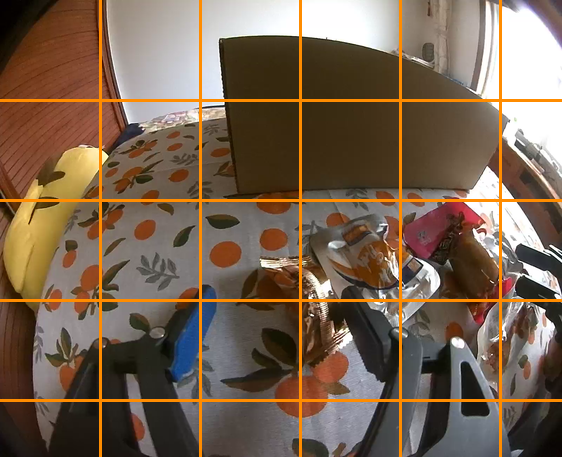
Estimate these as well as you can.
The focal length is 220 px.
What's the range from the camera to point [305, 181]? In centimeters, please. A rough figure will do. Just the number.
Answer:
17
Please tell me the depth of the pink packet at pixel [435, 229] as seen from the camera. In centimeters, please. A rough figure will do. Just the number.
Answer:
14
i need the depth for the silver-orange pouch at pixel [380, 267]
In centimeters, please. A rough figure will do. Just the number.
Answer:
12
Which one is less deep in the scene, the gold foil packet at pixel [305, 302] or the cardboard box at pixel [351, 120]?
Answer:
gold foil packet
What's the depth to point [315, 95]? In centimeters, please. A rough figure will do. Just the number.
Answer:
11
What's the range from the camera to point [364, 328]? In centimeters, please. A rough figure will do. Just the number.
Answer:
8
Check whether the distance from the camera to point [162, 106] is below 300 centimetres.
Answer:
Yes.
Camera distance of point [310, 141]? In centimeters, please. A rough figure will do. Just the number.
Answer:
14
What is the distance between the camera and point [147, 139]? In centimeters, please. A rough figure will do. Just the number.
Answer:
26
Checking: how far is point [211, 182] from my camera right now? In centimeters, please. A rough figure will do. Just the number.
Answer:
19
